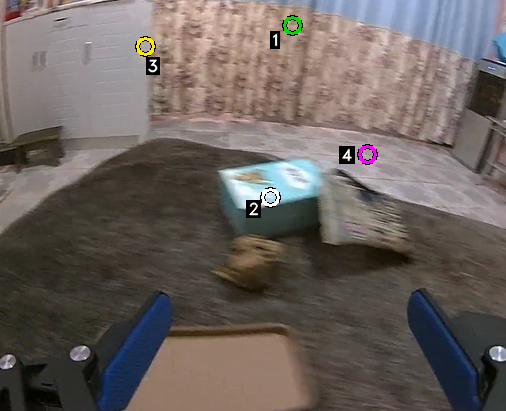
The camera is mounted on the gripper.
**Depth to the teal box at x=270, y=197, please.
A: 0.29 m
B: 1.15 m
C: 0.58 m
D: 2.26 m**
A

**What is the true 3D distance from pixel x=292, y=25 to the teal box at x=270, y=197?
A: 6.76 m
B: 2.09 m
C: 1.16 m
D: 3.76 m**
B

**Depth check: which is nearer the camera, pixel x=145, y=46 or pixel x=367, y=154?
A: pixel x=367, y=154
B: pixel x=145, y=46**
B

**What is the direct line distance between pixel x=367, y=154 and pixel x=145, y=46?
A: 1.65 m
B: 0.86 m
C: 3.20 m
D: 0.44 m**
A

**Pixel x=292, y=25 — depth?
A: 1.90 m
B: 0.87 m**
A

